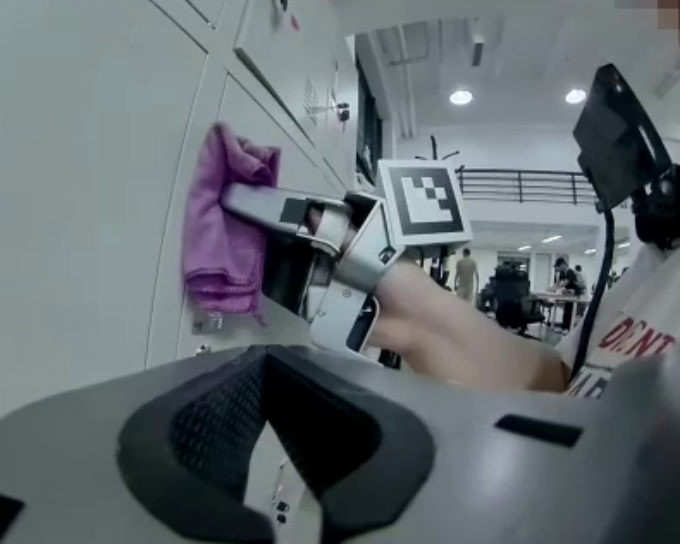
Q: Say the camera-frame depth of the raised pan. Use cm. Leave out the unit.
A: No raised pan visible.
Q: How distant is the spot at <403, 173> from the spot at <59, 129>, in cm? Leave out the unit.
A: 22.2
